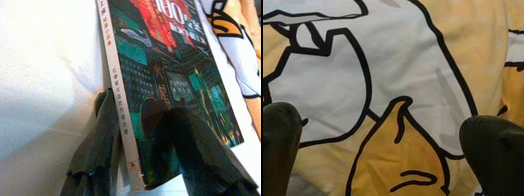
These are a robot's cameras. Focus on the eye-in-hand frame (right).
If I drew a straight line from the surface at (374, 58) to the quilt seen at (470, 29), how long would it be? 10.0 cm
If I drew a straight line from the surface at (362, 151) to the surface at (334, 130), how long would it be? 4.0 cm
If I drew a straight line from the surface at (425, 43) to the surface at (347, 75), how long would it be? 7.8 cm
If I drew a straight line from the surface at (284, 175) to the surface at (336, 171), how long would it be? 20.0 cm
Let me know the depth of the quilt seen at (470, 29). 27.5 cm
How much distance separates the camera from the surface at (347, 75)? 24.1 cm
